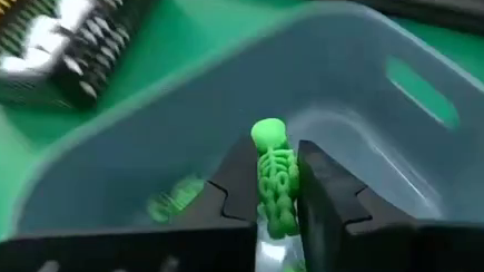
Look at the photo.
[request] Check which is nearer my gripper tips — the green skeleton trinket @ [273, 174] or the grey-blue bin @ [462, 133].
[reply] the green skeleton trinket
